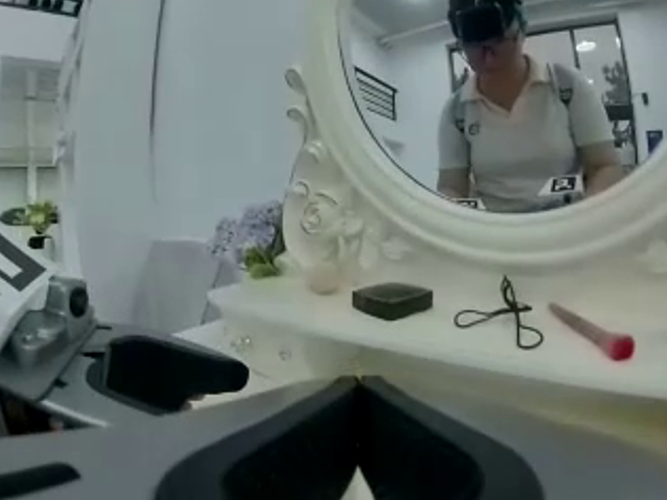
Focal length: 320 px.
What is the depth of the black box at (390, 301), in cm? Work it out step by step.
True span ~ 7.8 cm
Edge pixels: (353, 301), (431, 301)
Span in pixels = 431 - 353 = 78 px
Depth = focal length * true span / span in pixels = 320 * 7.8 / 78 = 32.0 cm
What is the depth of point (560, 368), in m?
0.178
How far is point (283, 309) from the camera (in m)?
0.339
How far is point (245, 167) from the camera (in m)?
0.567
